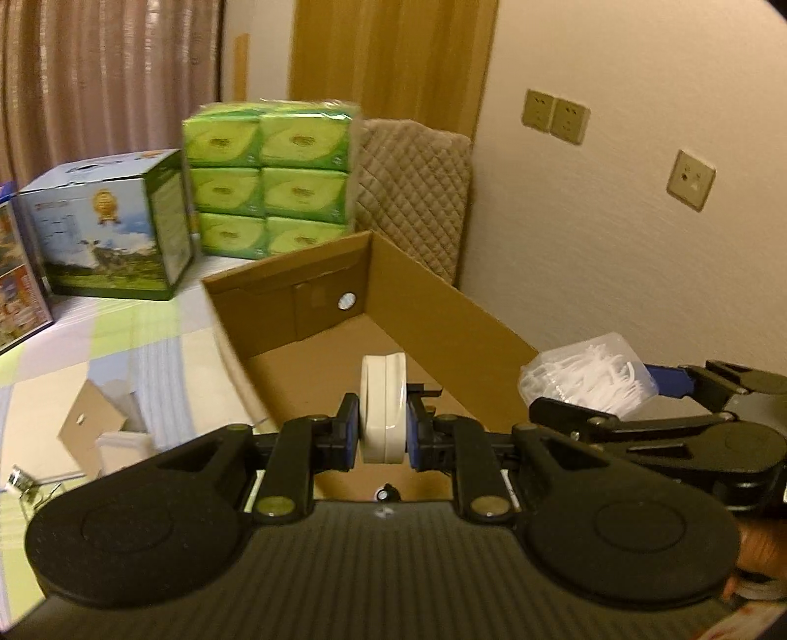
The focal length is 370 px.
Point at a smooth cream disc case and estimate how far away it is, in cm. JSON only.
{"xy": [383, 407], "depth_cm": 13.7}
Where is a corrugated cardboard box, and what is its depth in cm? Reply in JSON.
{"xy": [442, 316], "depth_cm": 38.2}
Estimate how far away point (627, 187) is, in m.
0.576
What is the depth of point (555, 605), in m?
0.035
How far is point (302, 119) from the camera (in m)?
0.437
